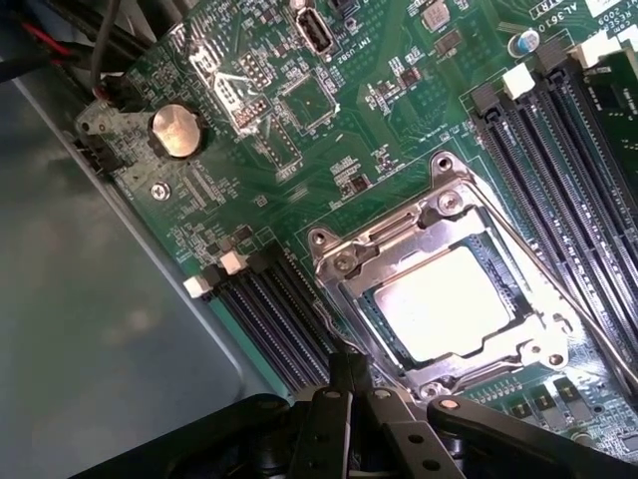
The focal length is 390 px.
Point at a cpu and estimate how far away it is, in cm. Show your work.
Pixel: (443, 301)
Edge pixels: (398, 337), (489, 280)
Size in the image = √((489 − 398)² + (337 − 280)²) = 107 px
Physical size ≈ 4.2 cm
Depth = focal length × physical size / size in the image = 390 × 4.2 / 107 = 15.3 cm
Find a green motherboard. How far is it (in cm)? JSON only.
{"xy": [380, 110], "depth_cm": 14.1}
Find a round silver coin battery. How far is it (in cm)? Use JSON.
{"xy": [176, 132], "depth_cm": 15.1}
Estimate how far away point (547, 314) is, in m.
0.153
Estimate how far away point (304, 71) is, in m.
0.141
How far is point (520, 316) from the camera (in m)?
0.153
